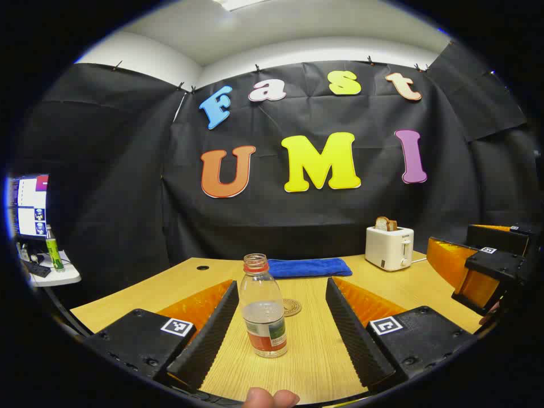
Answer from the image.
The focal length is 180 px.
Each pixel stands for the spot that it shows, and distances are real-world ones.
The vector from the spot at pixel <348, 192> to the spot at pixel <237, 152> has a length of 546 millimetres.
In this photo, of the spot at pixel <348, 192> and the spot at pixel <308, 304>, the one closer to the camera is the spot at pixel <308, 304>.
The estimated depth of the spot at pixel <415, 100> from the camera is 576 millimetres.
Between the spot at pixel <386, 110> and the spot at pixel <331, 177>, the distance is 521 millimetres.
